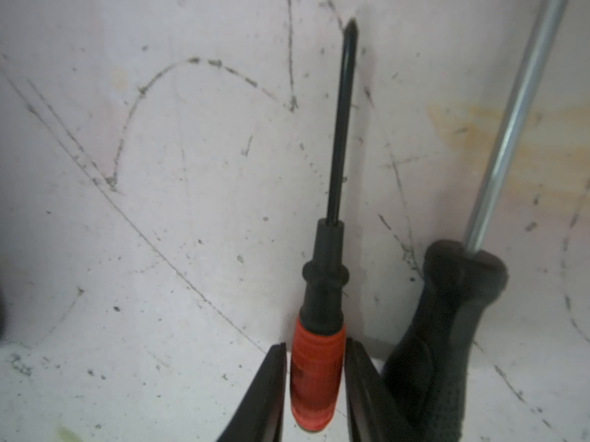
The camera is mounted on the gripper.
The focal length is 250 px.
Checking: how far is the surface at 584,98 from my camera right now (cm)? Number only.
6.2
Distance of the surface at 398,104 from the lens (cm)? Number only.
7.1
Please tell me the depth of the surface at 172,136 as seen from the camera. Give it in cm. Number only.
8.6
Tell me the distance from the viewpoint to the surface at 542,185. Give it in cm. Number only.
7.0
